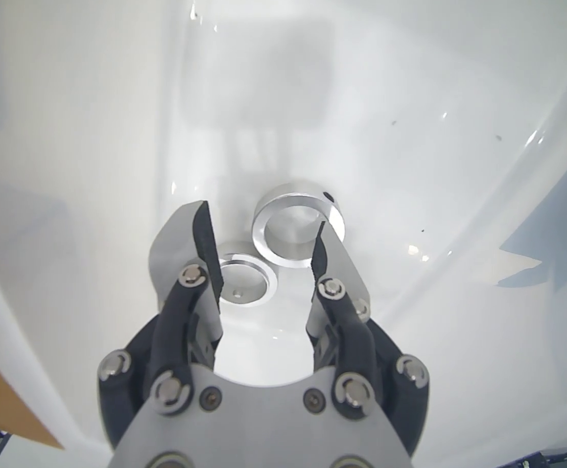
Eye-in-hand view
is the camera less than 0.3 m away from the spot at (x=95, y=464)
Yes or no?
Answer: no
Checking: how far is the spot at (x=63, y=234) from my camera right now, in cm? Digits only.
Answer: 14.8
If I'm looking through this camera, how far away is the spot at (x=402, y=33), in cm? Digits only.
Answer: 9.6
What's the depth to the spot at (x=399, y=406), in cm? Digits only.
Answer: 6.6
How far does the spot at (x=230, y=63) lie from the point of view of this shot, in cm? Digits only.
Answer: 10.1
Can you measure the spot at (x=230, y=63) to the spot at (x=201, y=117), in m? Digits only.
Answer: 0.027
